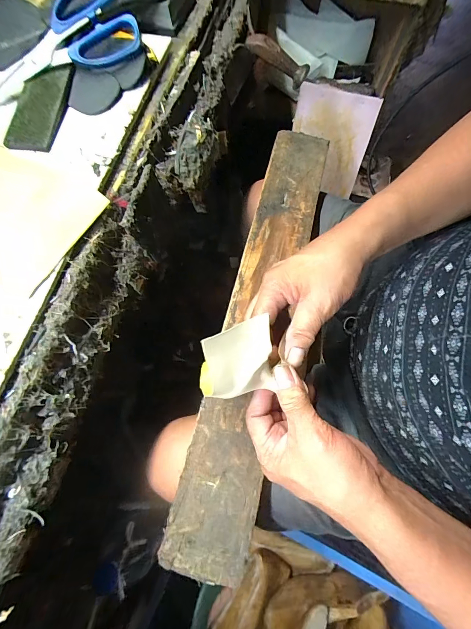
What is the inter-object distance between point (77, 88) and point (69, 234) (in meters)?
0.18

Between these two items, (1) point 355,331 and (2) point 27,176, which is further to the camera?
(1) point 355,331

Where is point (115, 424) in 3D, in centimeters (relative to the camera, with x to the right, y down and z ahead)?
(-31.5, 29.1, 84.6)

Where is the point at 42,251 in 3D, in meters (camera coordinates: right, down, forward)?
(-0.173, -0.057, 0.286)

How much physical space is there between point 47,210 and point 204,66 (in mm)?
277

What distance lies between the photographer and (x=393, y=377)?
0.29 m

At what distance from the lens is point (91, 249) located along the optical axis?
0.29 meters

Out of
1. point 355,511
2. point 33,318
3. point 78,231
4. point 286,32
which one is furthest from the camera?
point 286,32

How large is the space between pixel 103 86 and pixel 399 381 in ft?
1.40

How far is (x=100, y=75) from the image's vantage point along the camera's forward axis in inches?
13.41

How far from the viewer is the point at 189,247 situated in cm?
101.5

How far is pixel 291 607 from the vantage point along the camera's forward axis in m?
0.56

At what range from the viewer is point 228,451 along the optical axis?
14.11 inches

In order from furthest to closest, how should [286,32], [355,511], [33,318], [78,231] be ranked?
[286,32] → [78,231] → [33,318] → [355,511]

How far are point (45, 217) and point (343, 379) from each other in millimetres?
375

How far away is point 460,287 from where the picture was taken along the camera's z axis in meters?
0.25

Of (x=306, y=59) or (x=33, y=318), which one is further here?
(x=306, y=59)

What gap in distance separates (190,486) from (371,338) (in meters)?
0.25

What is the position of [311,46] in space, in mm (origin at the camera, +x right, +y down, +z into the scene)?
(153, -536, 615)

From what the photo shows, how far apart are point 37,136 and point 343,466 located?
1.350ft

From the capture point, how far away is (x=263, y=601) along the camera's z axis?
1.813 ft

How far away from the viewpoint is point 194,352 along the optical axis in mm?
903
